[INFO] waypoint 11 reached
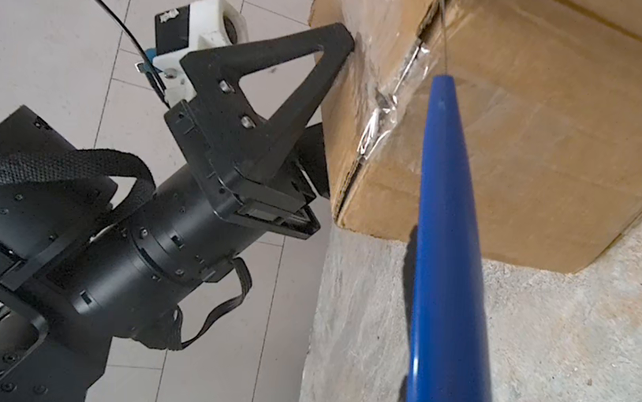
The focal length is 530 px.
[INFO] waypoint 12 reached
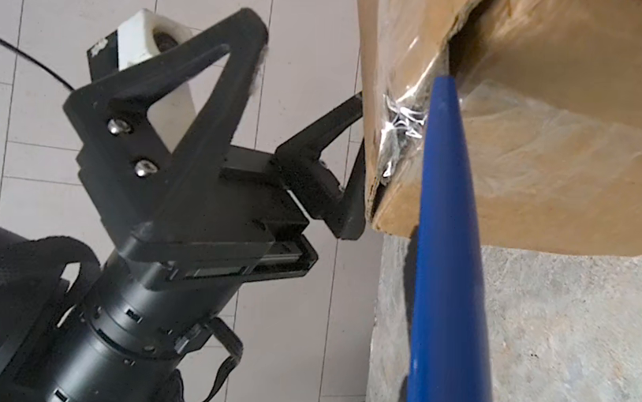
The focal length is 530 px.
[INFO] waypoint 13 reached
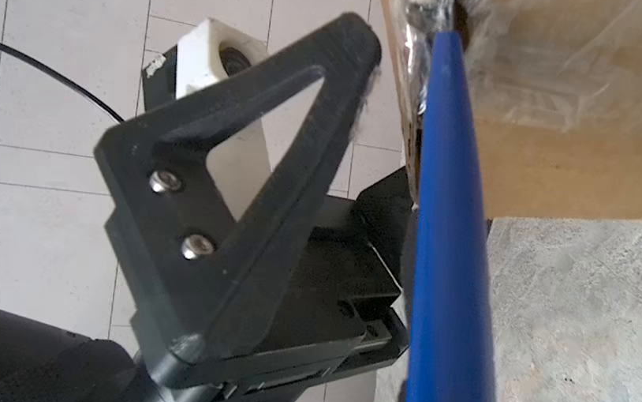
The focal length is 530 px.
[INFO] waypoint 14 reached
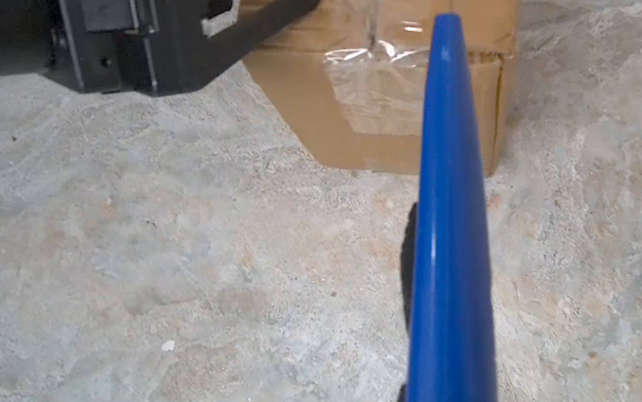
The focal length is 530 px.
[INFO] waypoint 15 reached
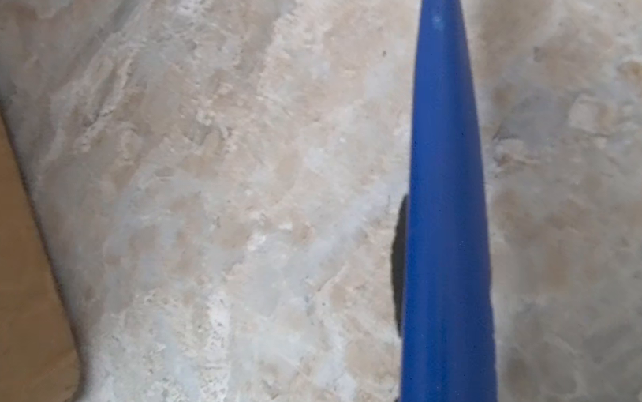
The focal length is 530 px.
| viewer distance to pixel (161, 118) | 16.6 centimeters |
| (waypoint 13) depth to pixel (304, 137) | 13.1 centimeters |
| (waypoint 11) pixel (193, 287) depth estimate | 33.1 centimeters |
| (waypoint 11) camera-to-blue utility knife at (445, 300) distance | 9.0 centimeters |
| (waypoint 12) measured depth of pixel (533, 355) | 34.1 centimeters |
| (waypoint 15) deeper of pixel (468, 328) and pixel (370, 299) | pixel (370, 299) |
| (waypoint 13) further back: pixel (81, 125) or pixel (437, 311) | pixel (81, 125) |
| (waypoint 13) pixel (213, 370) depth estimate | 13.9 centimeters |
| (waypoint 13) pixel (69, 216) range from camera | 67.2 centimeters |
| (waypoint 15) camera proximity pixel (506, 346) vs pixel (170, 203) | pixel (506, 346) |
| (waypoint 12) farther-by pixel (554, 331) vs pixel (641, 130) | 17.4 centimeters |
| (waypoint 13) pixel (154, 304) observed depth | 13.5 centimeters |
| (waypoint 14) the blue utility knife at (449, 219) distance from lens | 7.7 centimeters |
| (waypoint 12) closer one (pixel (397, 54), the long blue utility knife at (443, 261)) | the long blue utility knife at (443, 261) |
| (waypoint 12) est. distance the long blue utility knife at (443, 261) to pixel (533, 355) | 29.6 centimeters |
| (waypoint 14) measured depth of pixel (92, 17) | 20.1 centimeters |
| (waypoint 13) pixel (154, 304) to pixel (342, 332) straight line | 6.2 centimeters |
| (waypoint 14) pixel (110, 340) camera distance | 40.9 centimeters |
